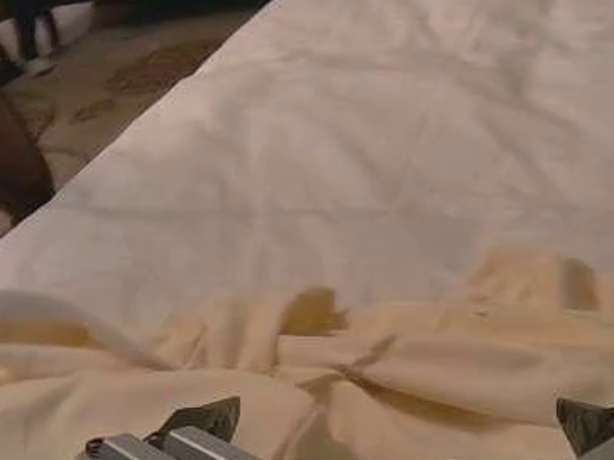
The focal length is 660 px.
### From the camera, how far is the spot at <601, 161>? No need to be exact. Say it as you would aloud.
fifty-four centimetres

### Guess how far the spot at <198, 300> is from the lens. No need to be exact. Say it as you would aloud.
fifty-three centimetres

### Estimate the distance between the camera and the spot at <173, 281>. No need to be exact. Say it as you would aloud.
fifty-six centimetres

### What's the distance from my viewpoint to the spot at <158, 48>? No need to be exact. Say it as you would aloud.
three hundred forty centimetres

### Depth-wise, the spot at <191, 98> or the spot at <88, 26>: which comes first?
the spot at <191, 98>

### I'd like the distance from the camera to the spot at <82, 68>. No need to be exact. Say it as you would aloud.
three hundred forty-six centimetres

### What's the as-the-crow-flies distance from the spot at <158, 48> to the spot at <88, 26>? No need to be exact. Say it as you would aloud.
ninety-seven centimetres

### What's the 3D distance the spot at <191, 98> to the spot at <601, 161>? No need to be exact. Say it as you would aloud.
fifty-one centimetres

